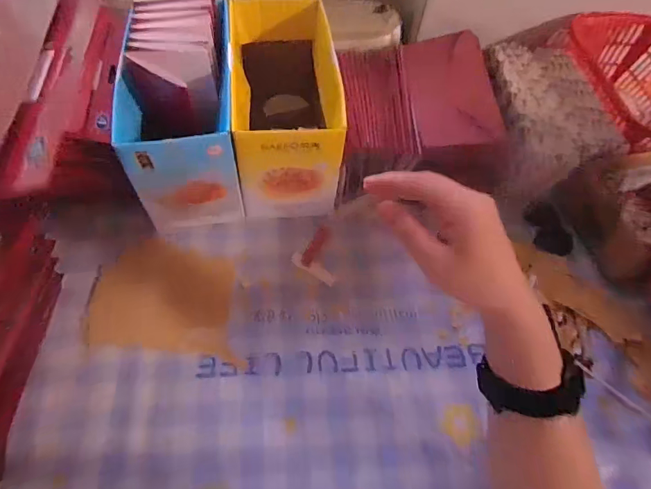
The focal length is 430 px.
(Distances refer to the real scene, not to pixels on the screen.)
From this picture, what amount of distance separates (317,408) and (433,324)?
0.506 ft

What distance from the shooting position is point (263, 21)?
516 millimetres

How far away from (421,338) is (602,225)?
252mm

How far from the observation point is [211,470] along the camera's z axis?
16.31 inches

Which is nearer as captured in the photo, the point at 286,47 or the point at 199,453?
the point at 199,453

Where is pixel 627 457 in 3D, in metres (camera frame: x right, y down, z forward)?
(0.279, 0.195, 0.447)

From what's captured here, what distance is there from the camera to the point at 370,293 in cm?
50.8

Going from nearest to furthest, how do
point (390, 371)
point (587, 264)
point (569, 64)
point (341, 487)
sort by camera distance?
1. point (341, 487)
2. point (390, 371)
3. point (587, 264)
4. point (569, 64)

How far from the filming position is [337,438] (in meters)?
0.440

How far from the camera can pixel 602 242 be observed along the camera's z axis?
0.525m

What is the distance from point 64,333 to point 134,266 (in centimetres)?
10.0

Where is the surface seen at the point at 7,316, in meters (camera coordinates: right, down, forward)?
(-0.330, 0.073, 0.435)

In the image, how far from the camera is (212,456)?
42.0 centimetres

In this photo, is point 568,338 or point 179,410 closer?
point 179,410

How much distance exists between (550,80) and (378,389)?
453 mm

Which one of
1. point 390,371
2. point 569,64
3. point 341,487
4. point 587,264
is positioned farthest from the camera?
point 569,64

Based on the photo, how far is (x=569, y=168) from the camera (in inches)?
20.54

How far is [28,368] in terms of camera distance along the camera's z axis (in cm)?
43.0

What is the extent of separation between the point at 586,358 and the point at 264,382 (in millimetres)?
338

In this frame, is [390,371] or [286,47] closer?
[390,371]

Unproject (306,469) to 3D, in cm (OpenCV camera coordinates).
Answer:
(-2.0, 20.8, 42.7)

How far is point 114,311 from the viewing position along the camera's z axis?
474 millimetres

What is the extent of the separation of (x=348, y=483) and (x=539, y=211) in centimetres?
36.7
